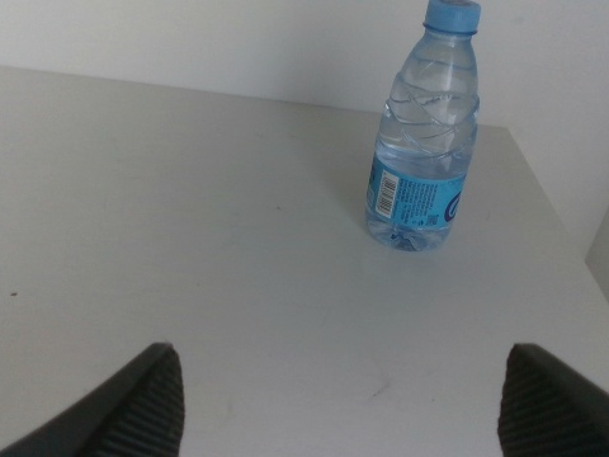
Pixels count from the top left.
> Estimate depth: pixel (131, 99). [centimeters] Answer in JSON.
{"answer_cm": 59.7}
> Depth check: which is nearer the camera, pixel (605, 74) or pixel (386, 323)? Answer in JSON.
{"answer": "pixel (386, 323)"}
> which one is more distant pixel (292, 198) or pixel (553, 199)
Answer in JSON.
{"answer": "pixel (553, 199)"}
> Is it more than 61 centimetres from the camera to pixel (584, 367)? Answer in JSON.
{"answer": false}
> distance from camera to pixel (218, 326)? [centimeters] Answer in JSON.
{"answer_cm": 33.8}
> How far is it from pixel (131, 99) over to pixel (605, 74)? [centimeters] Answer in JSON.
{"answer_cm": 48.4}
